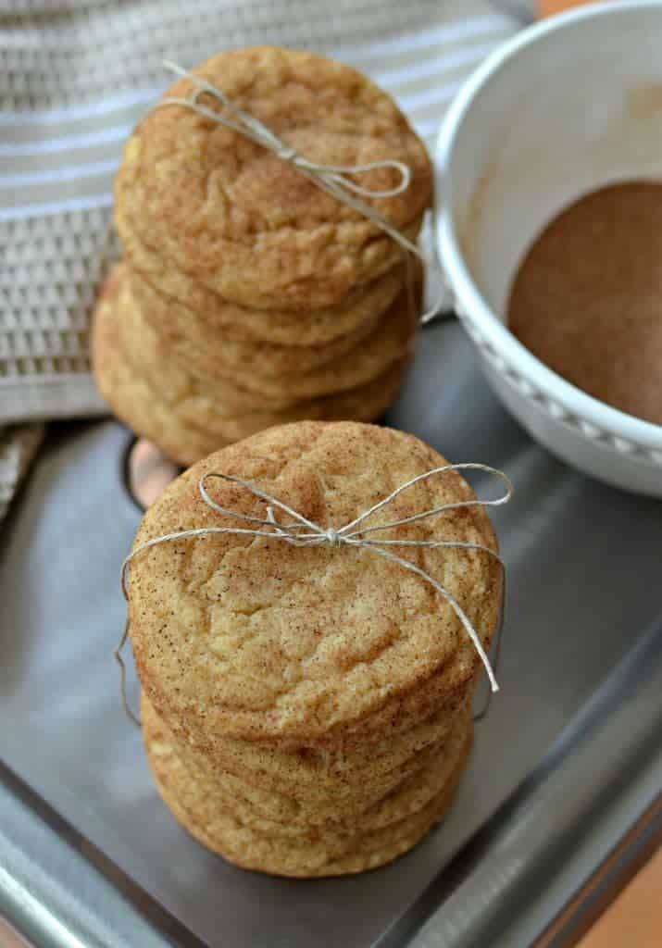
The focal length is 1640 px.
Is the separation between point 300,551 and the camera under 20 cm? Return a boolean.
false

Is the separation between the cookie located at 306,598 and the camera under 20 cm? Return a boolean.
false

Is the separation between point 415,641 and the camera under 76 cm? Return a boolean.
true

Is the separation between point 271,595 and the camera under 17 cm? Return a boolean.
false

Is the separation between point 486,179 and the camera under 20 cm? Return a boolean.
false

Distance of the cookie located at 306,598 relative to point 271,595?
around 7 mm

